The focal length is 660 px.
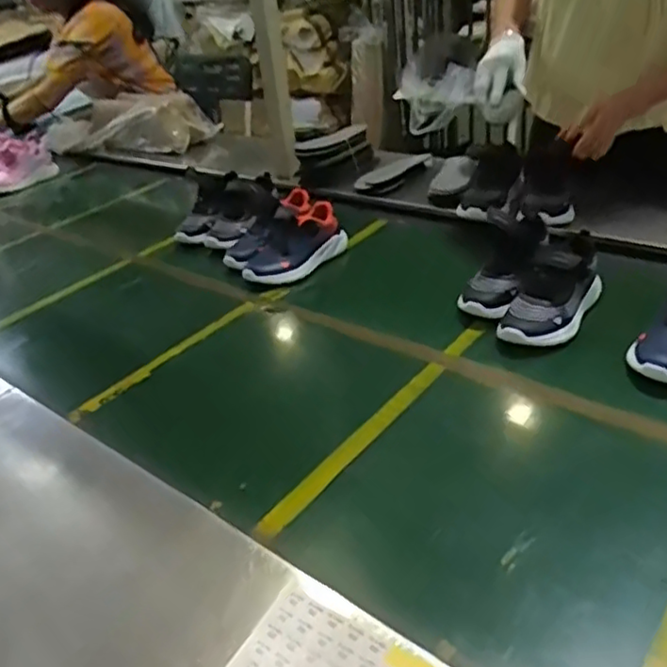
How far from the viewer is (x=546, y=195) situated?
1.022m

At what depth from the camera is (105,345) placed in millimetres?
1166

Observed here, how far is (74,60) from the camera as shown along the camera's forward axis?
1.299 meters

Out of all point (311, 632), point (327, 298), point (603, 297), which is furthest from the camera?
point (327, 298)

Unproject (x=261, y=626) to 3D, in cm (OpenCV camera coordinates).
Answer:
(-5.7, 23.2, 52.3)

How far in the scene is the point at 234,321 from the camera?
0.965 metres

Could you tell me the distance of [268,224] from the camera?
43.27 inches

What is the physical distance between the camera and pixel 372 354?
40.38 inches

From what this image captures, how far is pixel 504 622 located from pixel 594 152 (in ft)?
2.448

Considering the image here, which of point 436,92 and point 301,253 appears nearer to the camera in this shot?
point 301,253

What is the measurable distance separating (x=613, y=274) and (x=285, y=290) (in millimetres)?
489

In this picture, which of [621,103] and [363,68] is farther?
[363,68]

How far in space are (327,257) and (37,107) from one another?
79.7 centimetres

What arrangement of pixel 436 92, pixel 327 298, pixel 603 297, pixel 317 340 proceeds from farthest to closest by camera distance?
pixel 436 92
pixel 327 298
pixel 317 340
pixel 603 297

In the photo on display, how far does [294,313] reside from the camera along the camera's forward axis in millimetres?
990

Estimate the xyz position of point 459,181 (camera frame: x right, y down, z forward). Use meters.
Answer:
(0.222, -0.269, 1.169)

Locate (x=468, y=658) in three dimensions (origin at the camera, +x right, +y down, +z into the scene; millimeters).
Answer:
(105, 253, 516)

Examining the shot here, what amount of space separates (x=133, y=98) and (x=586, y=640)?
137.6 cm

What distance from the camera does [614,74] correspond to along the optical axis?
1063 millimetres

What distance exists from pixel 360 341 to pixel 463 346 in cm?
20.6

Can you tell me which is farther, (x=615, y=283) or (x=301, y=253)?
(x=301, y=253)

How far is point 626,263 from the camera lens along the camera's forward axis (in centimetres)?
89.2

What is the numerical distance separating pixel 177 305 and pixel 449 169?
0.556 metres
